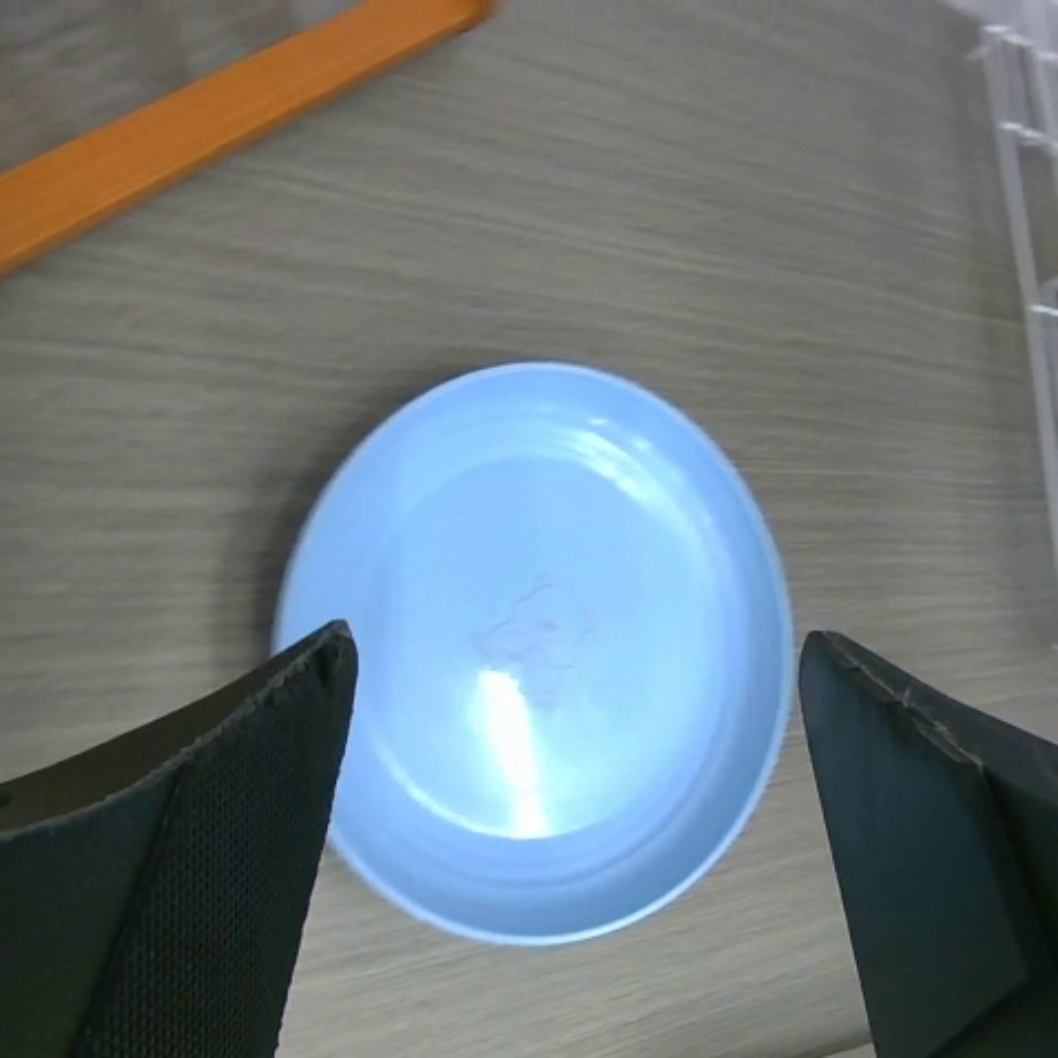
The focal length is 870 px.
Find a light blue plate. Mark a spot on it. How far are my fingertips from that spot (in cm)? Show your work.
Where the fingertips would meet: at (584, 642), depth ~ 14.9 cm
Light blue plate: at (545, 558), depth ~ 32.3 cm
Ahead = object depth - fingertip depth = 32.3 - 14.9 = 17.4 cm
Right of the fingertips ~ -1.8 cm
Down from the fingertips ~ -1.0 cm
Distance = sqrt(ahead**2 + right**2 + down**2) = sqrt(17.4**2 + (-1.8)**2 + (-1.0)**2) = 17.5 cm
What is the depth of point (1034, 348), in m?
0.518
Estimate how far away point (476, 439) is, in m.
0.305
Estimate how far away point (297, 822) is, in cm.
11.7
